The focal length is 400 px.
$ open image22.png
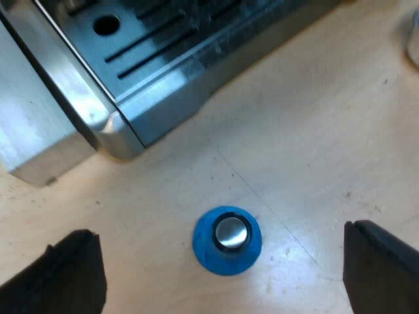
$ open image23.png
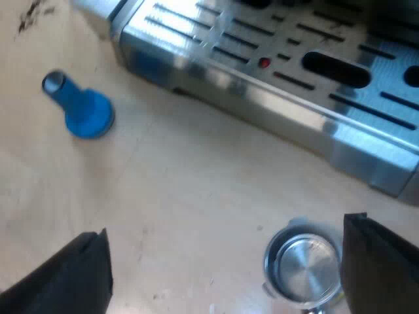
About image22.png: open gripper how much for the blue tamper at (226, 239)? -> Around 0.050m, I'd say.
